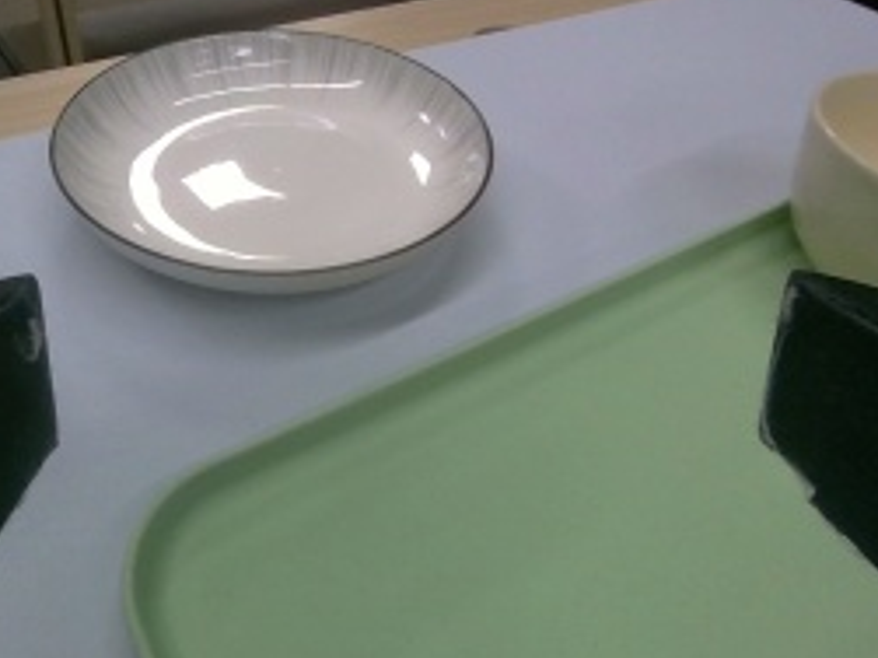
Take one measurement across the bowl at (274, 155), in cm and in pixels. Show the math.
True size ≈ 17.4 cm
Opposite edges: (54, 162), (491, 162)
Size in pixels = 491 - 54 = 437 px
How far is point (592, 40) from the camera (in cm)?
46.9
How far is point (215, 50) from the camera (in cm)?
37.4
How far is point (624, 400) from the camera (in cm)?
25.2
